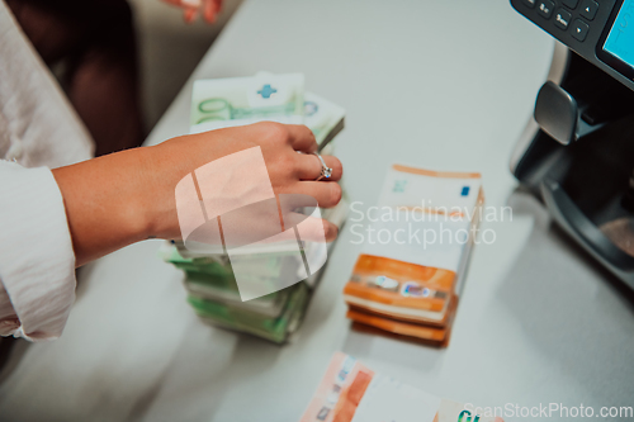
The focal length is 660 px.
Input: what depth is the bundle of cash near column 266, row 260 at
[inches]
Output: 16.3 inches.
